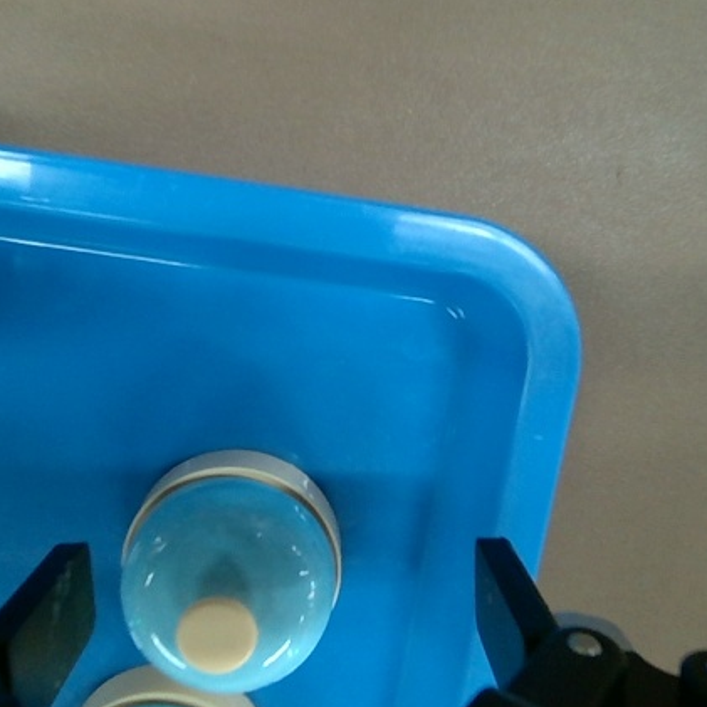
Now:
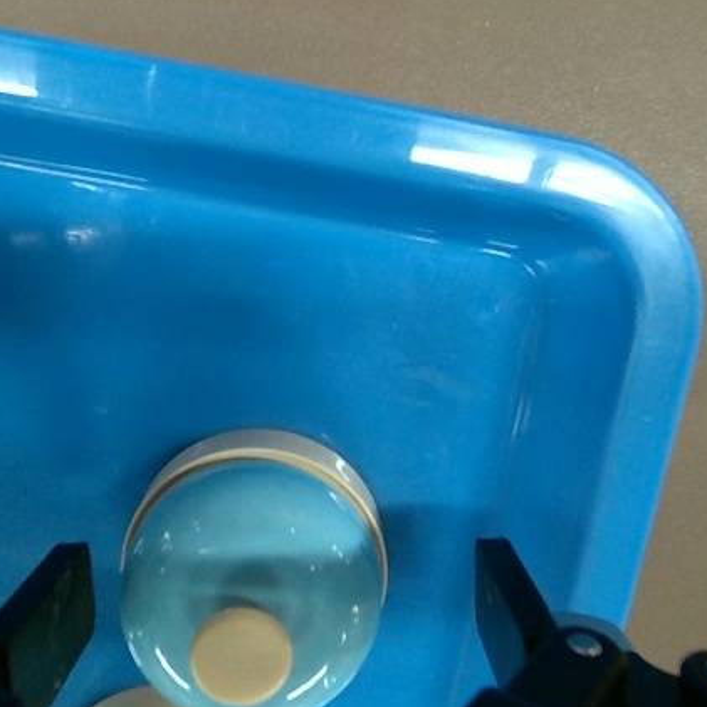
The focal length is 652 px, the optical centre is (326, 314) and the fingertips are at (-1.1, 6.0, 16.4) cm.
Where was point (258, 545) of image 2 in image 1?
[231, 547]
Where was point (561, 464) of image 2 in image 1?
[478, 472]
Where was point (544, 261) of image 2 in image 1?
[460, 306]
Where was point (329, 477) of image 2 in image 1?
[290, 490]
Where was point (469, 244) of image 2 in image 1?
[400, 294]
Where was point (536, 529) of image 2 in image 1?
[462, 524]
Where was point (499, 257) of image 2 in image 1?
[425, 303]
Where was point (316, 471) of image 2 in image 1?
[279, 485]
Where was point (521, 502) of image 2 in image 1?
[451, 502]
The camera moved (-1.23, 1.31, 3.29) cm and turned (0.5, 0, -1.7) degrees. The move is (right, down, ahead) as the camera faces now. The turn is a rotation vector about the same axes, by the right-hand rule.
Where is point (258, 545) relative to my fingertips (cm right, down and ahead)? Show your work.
Same point in image 1: (231, 547)
Lens distortion: small
Without the rotation = (231, 547) rotated by (-0.5, 0, 1.7) degrees = (224, 551)
Shift in x = 224 - 258 = -34 px
Pixels from centre = 224 - 326 = -102 px
Depth = (focal length · move right - pixels from centre · move ahead) / shift = (652 · (-1.23) - (-102) · 3.29) / (-34) = (-801.96 - (-335.58)) / (-34) = -466.38 / (-34) = 13.7 cm
Right of the camera = (x - centre x) · depth / focal length = (258 - 326) · 13.7 / 652 = -1.4 cm
Down from the camera = (y - centre y) · depth / focal length = (545 - 314) · 13.7 / 652 = 4.9 cm
From the fingertips = (right, down, depth) - fingertips = (-1.4, 4.9, 13.7) - (-1.1, 6.0, 16.4) = (-0.3, -1.1, -2.7) cm
Between the fingers? maybe
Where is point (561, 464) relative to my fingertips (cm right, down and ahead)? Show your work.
Same point in image 1: (478, 472)
Lens distortion: small
Without the rotation = (478, 472) rotated by (-0.5, 0, 1.7) degrees = (473, 482)
Shift in x = 473 - 561 = -88 px
Pixels from centre = 473 - 326 = 147 px
Depth = (focal length · move right - pixels from centre · move ahead) / shift = (652 · (-1.23) - 147 · 3.29) / (-88) = (-801.96 - 483.63) / (-88) = -1285.59 / (-88) = 14.6 cm
Right of the camera = (x - centre x) · depth / focal length = (561 - 326) · 14.6 / 652 = 5.3 cm
Down from the camera = (y - centre y) · depth / focal length = (464 - 314) · 14.6 / 652 = 3.4 cm
From the fingertips = (right, down, depth) - fingertips = (5.3, 3.4, 14.6) - (-1.1, 6.0, 16.4) = (6.4, -2.6, -1.8) cm
Between the fingers? no
